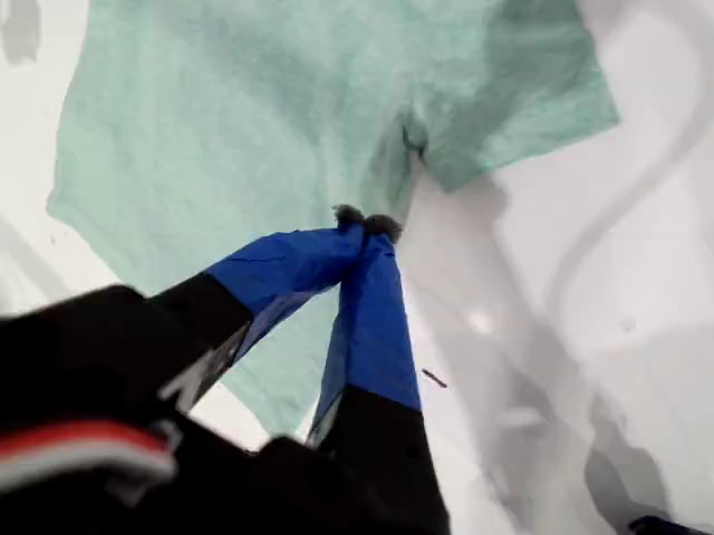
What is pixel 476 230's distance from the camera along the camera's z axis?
258 mm

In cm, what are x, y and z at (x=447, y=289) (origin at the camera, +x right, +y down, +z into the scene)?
(4.7, 1.1, 27.3)

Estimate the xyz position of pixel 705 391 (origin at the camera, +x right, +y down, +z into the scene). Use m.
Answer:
(0.148, 0.052, 0.232)

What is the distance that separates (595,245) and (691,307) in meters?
0.044

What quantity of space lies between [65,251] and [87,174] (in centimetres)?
7.6

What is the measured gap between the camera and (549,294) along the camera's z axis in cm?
25.1

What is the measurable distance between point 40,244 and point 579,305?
0.410 meters

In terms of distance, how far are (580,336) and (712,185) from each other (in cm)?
8.1

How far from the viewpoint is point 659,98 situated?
0.212 meters

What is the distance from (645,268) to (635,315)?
0.022 meters

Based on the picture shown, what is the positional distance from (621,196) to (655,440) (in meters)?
0.111

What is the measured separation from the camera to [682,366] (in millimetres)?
233

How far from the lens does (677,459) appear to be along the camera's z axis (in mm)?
244

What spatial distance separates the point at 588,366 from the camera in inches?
9.90

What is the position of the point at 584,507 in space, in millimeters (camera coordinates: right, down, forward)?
(113, 119, 272)

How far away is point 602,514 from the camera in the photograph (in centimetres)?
26.8

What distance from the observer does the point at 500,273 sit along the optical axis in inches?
10.19

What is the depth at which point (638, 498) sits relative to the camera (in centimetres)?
25.9
